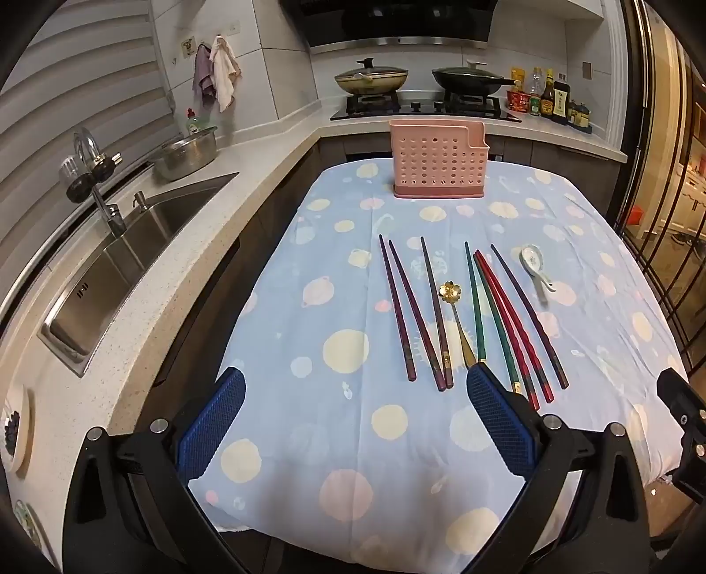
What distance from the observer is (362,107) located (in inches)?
37.89

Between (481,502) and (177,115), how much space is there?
4.550ft

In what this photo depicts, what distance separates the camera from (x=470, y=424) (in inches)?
8.31

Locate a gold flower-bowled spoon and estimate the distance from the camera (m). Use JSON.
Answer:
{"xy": [457, 318], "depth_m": 0.297}

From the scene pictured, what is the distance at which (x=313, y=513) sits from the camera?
0.171m

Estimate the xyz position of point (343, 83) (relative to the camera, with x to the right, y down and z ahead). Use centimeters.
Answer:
(-4.3, -83.9, 89.2)

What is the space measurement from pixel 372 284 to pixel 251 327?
166 mm

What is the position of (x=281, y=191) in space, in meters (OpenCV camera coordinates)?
(-0.180, -0.237, 0.631)

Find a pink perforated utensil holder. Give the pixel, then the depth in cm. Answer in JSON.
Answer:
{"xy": [437, 161], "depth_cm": 43.7}

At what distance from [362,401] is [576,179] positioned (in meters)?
1.190

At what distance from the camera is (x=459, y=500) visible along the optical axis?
0.534 feet

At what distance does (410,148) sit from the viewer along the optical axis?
16.79 inches

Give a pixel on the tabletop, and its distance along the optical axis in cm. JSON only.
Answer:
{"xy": [274, 309], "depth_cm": 34.3}

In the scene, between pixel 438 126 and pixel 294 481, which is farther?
pixel 438 126

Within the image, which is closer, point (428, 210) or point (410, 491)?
point (410, 491)

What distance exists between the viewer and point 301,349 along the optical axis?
296 millimetres

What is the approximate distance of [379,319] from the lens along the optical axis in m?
0.311

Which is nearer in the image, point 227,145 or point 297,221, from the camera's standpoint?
point 297,221

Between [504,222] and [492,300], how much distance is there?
0.194m

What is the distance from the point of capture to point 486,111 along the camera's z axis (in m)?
0.847
